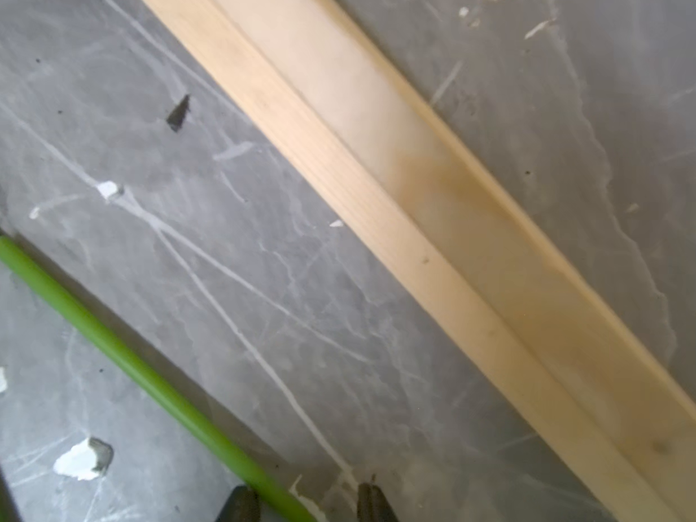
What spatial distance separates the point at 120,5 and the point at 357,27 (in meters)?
0.065

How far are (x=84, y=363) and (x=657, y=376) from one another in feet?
0.515

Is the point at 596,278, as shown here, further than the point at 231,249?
Yes

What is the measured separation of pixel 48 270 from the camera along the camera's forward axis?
0.284 ft

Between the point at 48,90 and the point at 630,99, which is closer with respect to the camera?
the point at 48,90

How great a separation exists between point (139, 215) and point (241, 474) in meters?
0.067

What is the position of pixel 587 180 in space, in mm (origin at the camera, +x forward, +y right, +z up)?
(125, 70, 22)

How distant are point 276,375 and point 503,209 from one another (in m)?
0.077

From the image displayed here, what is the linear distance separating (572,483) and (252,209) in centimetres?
11.3

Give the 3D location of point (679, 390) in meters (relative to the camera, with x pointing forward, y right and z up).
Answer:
(0.122, 0.095, -0.036)

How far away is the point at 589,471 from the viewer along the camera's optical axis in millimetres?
112

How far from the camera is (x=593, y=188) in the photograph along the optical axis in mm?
125

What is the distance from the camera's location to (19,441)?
80mm

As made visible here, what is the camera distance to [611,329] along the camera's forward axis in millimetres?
118

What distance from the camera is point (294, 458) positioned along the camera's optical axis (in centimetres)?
9.4

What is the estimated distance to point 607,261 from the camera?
0.123 meters

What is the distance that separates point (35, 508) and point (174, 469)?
0.033m

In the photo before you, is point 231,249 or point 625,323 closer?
point 231,249

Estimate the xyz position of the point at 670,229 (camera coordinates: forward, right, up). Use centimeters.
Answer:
(13.0, 9.6, 0.8)

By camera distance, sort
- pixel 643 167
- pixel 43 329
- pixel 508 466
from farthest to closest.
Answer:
pixel 643 167 → pixel 508 466 → pixel 43 329

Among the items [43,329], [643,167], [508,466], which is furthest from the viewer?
[643,167]

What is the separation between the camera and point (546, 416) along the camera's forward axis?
0.110m

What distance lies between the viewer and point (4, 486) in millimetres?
78
